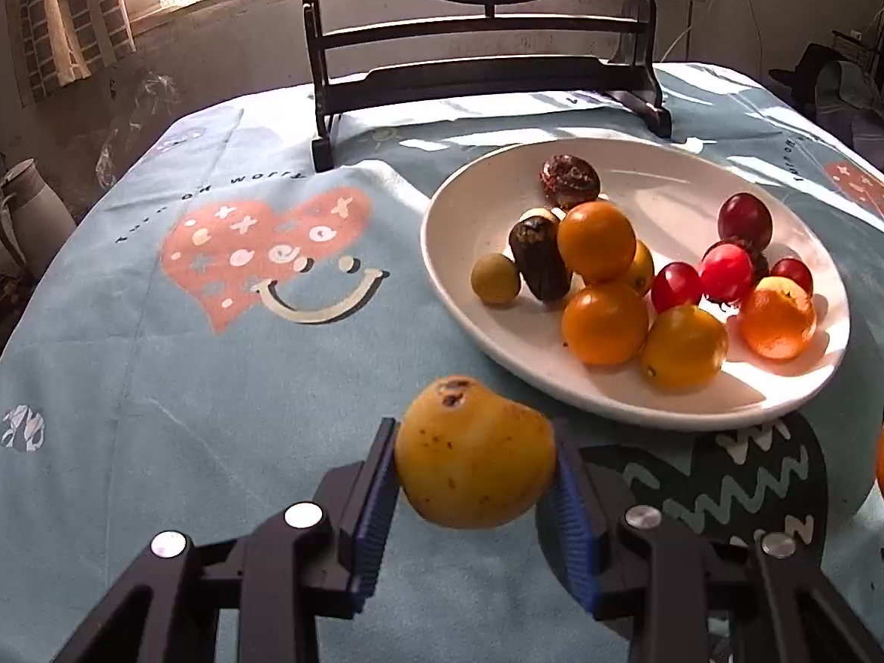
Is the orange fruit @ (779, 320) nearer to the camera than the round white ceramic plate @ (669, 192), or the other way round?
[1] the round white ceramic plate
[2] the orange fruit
2
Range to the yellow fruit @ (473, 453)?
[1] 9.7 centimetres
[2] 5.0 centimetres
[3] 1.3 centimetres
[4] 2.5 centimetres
1
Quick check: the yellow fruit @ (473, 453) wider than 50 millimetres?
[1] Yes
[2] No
2
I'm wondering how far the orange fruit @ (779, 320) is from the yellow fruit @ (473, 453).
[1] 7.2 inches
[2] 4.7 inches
1
